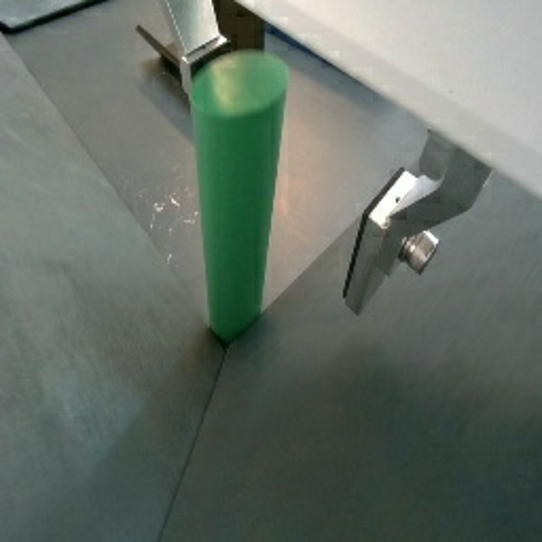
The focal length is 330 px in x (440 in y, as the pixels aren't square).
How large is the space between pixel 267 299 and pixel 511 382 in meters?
0.188

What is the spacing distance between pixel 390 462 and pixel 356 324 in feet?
0.229

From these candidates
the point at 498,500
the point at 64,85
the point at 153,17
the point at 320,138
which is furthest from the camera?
the point at 153,17

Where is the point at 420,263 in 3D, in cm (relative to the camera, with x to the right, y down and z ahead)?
(5.4, -0.2, 11.4)

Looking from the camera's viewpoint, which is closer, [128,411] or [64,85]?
[128,411]

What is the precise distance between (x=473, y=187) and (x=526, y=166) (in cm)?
1.9

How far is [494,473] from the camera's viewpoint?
0.241 feet

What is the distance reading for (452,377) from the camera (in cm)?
10.0

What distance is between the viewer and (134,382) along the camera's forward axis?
0.164 m

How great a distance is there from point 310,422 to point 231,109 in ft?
0.302

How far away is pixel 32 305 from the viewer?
0.158 m

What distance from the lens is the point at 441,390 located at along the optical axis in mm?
98

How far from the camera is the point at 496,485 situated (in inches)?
2.82

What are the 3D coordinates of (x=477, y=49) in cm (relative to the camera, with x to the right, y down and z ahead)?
(4.1, -3.2, 6.2)

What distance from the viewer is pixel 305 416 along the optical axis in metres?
0.126

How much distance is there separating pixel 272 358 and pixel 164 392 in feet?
0.191

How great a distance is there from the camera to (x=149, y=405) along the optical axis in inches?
6.30

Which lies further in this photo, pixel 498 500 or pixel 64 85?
pixel 64 85

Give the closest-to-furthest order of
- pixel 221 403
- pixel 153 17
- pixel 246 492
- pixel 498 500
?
pixel 498 500 < pixel 246 492 < pixel 221 403 < pixel 153 17

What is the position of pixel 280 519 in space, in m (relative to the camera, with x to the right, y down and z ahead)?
(0.005, 0.054, 0.095)

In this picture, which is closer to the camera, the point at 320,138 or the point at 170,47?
the point at 320,138

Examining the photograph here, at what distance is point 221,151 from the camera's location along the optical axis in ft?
0.439

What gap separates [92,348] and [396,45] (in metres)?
0.161
